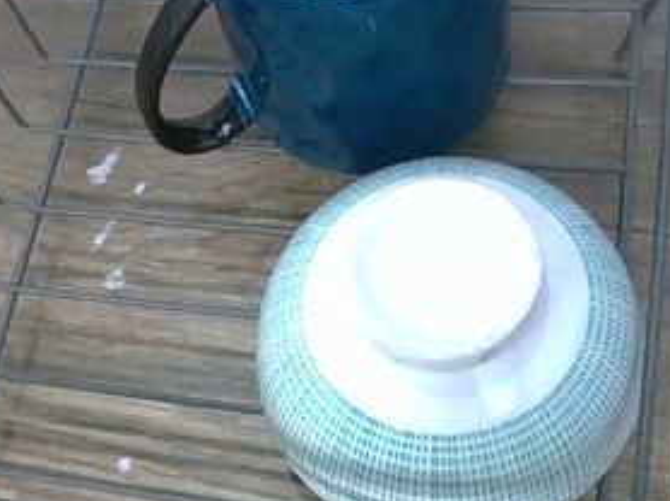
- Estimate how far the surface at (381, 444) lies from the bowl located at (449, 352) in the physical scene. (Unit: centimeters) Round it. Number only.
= 3
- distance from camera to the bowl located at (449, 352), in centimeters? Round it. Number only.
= 22
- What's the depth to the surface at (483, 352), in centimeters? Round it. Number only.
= 22
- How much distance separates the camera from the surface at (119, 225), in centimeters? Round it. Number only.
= 33
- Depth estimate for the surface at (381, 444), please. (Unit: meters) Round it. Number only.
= 0.23
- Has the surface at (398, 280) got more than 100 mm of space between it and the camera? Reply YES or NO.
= YES
